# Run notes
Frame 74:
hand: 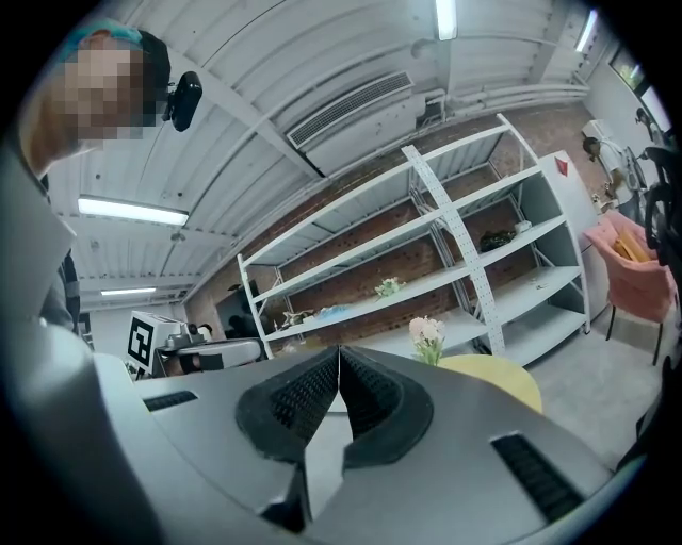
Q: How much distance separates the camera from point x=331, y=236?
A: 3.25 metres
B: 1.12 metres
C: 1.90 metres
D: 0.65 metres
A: C: 1.90 metres
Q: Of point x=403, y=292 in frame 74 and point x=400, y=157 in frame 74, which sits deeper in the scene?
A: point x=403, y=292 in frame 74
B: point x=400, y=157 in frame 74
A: B: point x=400, y=157 in frame 74
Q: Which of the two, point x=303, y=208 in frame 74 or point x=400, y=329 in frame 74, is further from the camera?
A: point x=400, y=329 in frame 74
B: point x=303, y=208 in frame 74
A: B: point x=303, y=208 in frame 74
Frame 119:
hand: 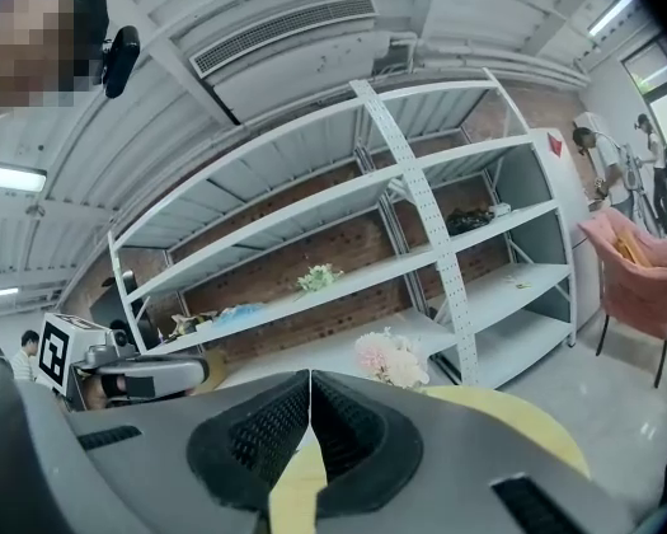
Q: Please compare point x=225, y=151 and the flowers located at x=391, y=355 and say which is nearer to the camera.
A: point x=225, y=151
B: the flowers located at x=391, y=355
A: B: the flowers located at x=391, y=355
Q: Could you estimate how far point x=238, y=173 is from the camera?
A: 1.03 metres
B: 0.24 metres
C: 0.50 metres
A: A: 1.03 metres
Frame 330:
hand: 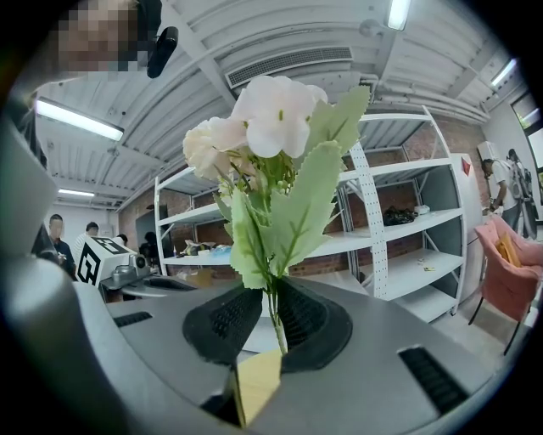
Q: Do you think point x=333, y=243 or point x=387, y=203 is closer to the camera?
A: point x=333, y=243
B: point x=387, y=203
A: A: point x=333, y=243
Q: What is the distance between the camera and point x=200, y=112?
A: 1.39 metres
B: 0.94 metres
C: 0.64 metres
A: A: 1.39 metres
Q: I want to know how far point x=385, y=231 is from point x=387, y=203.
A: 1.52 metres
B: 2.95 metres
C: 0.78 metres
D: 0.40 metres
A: C: 0.78 metres
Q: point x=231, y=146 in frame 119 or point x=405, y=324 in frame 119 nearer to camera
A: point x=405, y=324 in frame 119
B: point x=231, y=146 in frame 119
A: A: point x=405, y=324 in frame 119
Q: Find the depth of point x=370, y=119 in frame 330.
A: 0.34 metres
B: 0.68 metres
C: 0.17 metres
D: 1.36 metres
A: B: 0.68 metres
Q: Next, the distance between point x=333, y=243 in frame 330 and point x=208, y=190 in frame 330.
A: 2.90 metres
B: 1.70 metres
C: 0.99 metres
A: B: 1.70 metres
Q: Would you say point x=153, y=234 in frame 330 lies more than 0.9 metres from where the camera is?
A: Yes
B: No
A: A: Yes
